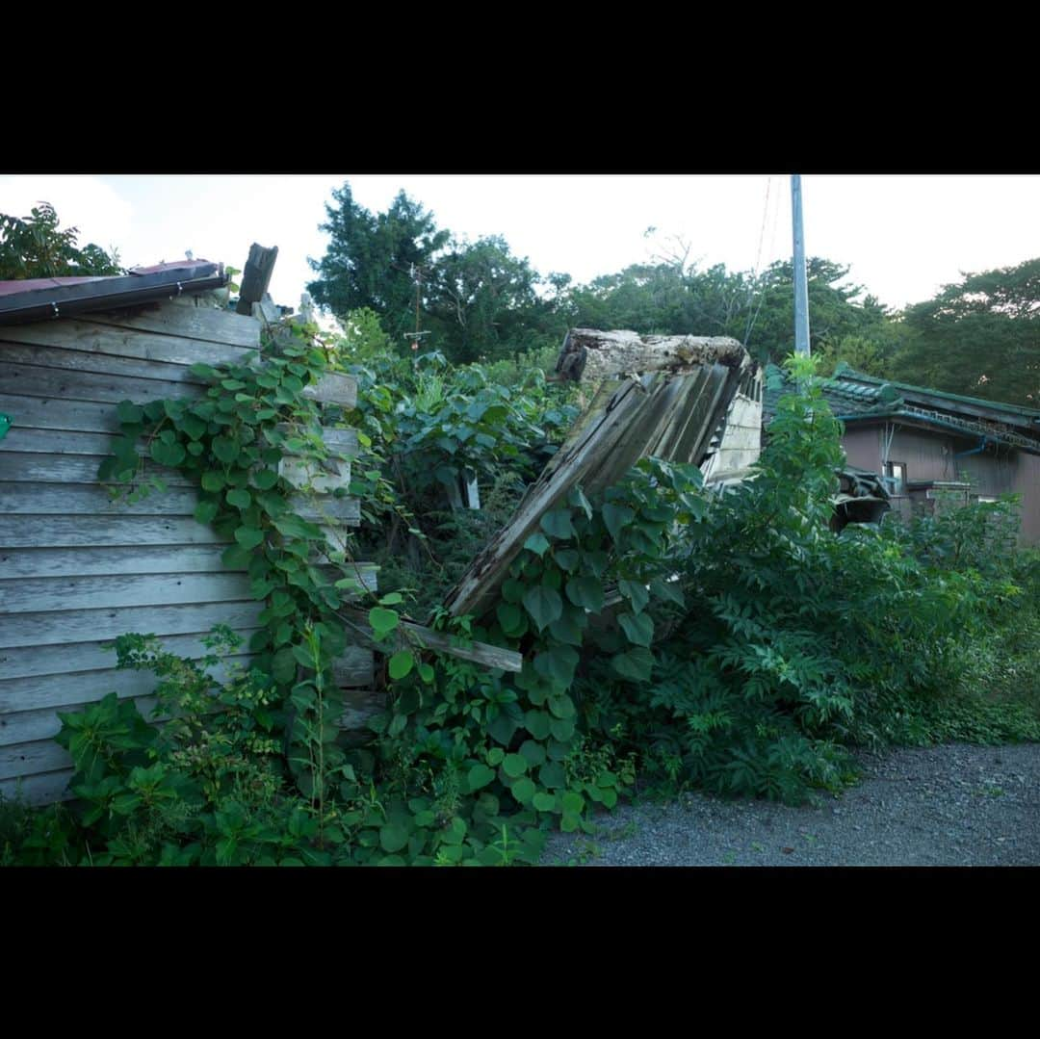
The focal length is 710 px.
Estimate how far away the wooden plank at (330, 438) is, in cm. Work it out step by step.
Edge pixels: (289, 436), (358, 444)
Physical span: about 31.7 cm
Span in pixels = sqrt((358 - 289)^2 + (444 - 436)^2) = 69 px
Distance from the camera = focal length * physical span / span in pixels = 710 * 31.7 / 69 = 326.2 cm
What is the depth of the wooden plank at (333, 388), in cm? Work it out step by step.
Edge pixels: (304, 387), (357, 396)
Physical span: about 24.7 cm
Span in pixels = sqrt((357 - 304)^2 + (396 - 387)^2) = 54 px
Distance from the camera = focal length * physical span / span in pixels = 710 * 24.7 / 54 = 324.8 cm
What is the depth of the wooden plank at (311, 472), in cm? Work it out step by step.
Edge pixels: (280, 472), (351, 476)
Physical span: about 31.5 cm
Span in pixels = sqrt((351 - 280)^2 + (476 - 472)^2) = 71 px
Distance from the camera = focal length * physical span / span in pixels = 710 * 31.5 / 71 = 315.0 cm
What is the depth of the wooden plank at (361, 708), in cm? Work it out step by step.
Edge pixels: (340, 705), (384, 705)
Physical span: about 19.2 cm
Span in pixels = 384 - 340 = 44 px
Distance from the camera = focal length * physical span / span in pixels = 710 * 19.2 / 44 = 309.8 cm
